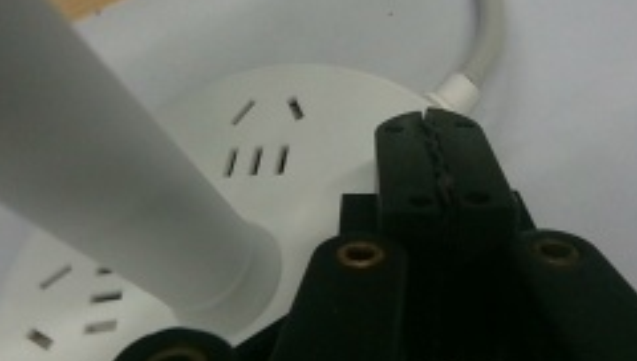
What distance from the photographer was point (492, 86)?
159mm

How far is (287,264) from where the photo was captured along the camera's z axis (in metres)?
0.11

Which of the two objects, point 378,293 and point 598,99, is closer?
point 378,293

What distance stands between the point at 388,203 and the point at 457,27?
111 millimetres

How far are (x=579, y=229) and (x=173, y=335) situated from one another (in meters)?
0.10

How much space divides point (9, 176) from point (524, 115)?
0.12 metres

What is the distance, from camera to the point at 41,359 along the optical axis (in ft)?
0.41

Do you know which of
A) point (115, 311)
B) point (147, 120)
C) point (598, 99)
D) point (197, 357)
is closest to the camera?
point (197, 357)

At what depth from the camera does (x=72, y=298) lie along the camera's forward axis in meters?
0.13

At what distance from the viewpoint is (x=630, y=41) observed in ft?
0.50

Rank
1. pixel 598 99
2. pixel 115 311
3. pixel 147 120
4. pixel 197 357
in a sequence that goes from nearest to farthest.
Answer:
pixel 197 357, pixel 147 120, pixel 115 311, pixel 598 99

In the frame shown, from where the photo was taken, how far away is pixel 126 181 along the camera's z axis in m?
0.08

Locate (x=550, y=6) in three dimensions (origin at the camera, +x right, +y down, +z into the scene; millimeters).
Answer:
(71, -53, 167)

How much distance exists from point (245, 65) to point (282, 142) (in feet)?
0.24

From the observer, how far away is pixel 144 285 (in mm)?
102

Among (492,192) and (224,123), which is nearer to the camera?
(492,192)

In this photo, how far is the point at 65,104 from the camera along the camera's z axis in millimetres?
70

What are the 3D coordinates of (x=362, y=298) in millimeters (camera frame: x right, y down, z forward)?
(5, 13, 66)

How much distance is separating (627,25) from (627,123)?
0.113 feet

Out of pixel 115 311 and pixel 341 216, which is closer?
pixel 341 216

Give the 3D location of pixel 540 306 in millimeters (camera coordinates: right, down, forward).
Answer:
(25, 14, 64)

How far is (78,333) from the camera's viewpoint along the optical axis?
12.4 centimetres

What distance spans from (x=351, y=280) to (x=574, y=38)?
0.408ft
